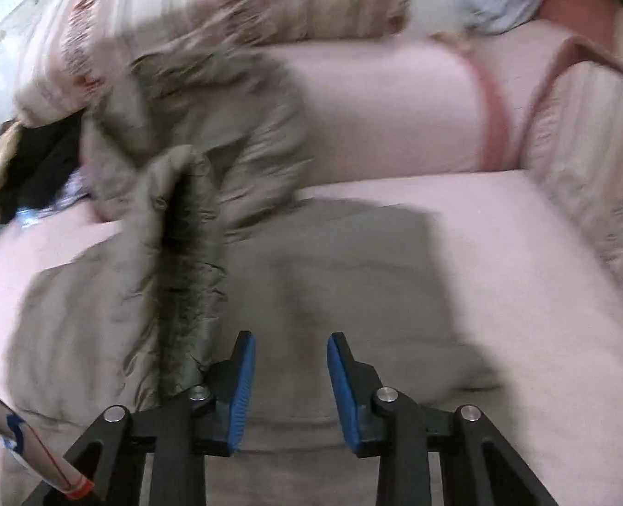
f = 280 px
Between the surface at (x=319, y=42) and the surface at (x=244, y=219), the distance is 32.8 cm.
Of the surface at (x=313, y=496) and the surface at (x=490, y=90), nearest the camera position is the surface at (x=313, y=496).
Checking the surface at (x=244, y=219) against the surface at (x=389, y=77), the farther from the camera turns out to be the surface at (x=389, y=77).
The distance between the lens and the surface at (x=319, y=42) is 36.8 cm.
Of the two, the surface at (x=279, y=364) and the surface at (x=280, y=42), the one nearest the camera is the surface at (x=279, y=364).
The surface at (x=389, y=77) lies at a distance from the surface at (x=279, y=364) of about 43.1 cm.
